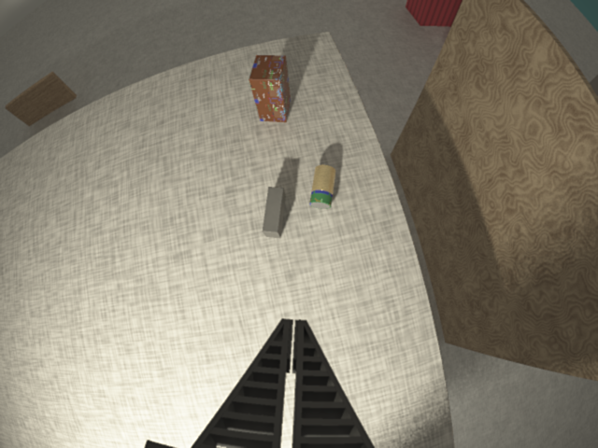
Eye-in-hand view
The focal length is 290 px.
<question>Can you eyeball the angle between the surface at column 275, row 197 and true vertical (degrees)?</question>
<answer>90°</answer>
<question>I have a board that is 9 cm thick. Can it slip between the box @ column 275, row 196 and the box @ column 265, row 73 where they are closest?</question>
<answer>yes</answer>
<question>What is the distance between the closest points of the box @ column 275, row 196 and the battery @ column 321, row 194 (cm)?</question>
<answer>4 cm</answer>
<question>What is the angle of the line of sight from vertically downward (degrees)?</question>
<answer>14°</answer>
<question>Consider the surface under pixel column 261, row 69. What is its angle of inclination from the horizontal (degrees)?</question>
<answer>0°</answer>
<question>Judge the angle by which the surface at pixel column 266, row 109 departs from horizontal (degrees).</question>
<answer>90°</answer>
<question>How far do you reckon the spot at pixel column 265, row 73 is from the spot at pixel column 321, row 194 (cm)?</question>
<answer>20 cm</answer>
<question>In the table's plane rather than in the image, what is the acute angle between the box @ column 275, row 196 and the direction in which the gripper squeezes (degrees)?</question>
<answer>88°</answer>
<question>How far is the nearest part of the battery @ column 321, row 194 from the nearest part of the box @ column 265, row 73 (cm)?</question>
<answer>11 cm</answer>
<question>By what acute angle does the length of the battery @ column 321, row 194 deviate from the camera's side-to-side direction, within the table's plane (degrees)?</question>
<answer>81°</answer>
